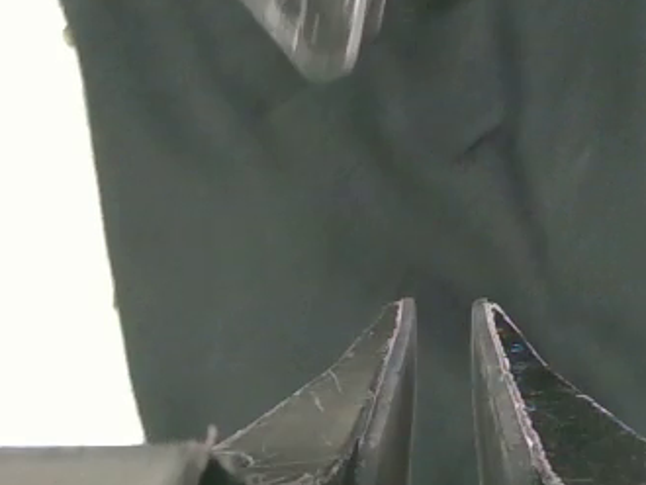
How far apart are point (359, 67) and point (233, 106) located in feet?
0.16

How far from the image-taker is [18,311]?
0.997 feet

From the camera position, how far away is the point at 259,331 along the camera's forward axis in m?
0.28

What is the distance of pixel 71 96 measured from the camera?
302mm

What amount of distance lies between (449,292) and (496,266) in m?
0.02

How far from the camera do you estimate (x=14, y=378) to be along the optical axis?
30.3 centimetres

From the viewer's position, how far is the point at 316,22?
0.17 meters

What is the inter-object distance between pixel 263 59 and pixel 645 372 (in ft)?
0.56

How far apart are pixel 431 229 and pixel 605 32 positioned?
0.297 feet

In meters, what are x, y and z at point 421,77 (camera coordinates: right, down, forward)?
(0.035, -0.058, 0.267)

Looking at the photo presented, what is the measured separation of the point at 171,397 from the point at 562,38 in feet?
0.61

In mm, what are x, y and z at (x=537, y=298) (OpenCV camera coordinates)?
(72, 19, 253)

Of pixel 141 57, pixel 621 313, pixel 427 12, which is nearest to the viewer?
pixel 621 313

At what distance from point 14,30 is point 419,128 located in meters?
0.16

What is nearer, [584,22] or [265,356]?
[584,22]

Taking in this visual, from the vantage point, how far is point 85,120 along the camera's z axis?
30.0cm

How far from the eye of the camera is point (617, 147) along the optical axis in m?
0.25

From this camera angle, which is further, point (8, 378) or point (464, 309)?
point (8, 378)

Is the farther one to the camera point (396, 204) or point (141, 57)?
point (141, 57)

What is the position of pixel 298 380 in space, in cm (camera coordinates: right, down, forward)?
(-0.8, 4.8, 27.4)

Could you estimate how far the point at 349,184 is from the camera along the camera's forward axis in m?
0.27

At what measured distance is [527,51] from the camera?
257 mm

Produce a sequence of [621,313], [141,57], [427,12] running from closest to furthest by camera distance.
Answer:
[621,313]
[427,12]
[141,57]
